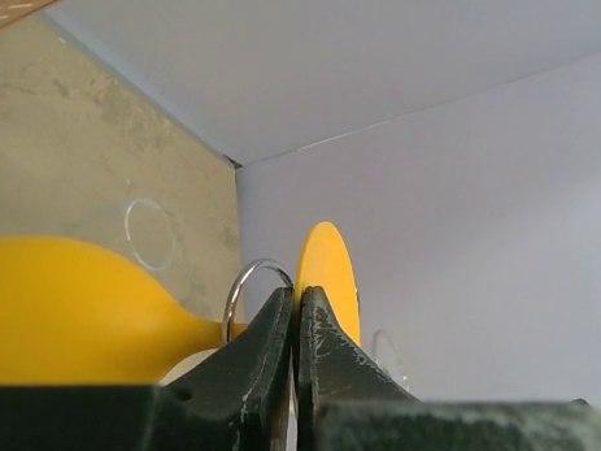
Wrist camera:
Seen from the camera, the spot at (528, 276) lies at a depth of 75.0 centimeters.
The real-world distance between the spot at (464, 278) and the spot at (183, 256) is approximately 43.1 centimeters.
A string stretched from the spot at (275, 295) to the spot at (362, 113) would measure 80.1 centimeters.
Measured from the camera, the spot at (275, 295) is 13.3 centimeters away.
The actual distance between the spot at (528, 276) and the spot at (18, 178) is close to 68.2 centimeters.
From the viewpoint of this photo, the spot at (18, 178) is 51.5 centimeters away.
